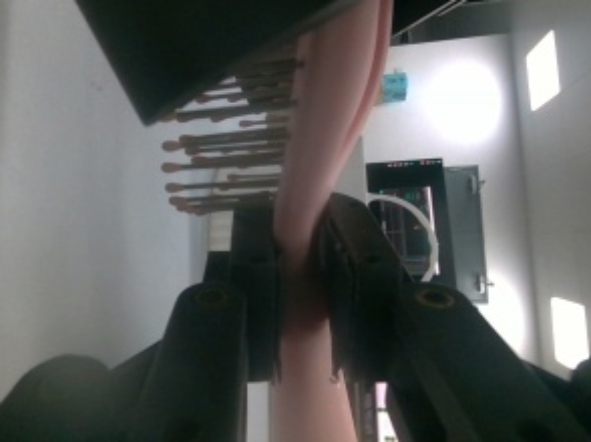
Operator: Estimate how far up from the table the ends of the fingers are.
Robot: 8.1 cm
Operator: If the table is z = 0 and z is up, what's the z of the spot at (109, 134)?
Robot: 0.0 cm
